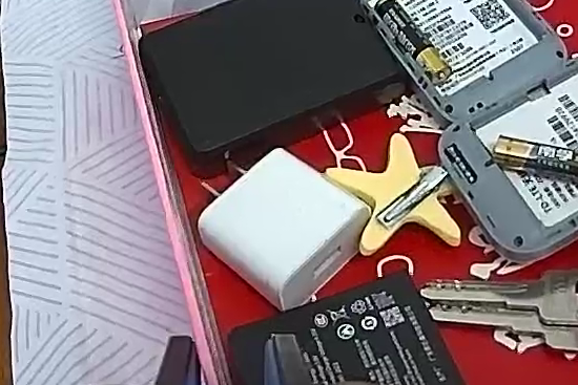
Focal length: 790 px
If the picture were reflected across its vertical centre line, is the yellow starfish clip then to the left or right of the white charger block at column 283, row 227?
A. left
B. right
A. left
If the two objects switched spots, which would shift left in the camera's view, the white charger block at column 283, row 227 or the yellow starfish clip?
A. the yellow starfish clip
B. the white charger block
A. the yellow starfish clip
